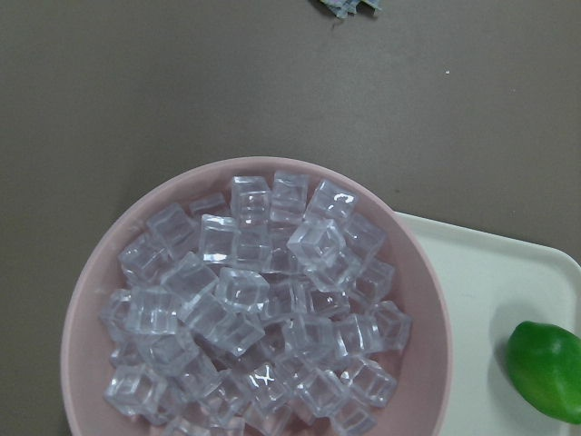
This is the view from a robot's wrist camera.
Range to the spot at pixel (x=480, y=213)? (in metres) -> 0.348 m
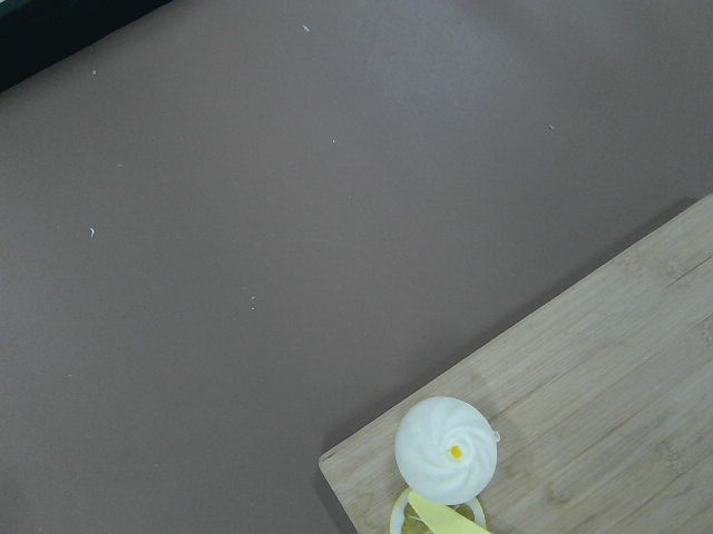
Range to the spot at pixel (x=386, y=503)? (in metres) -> 0.312 m
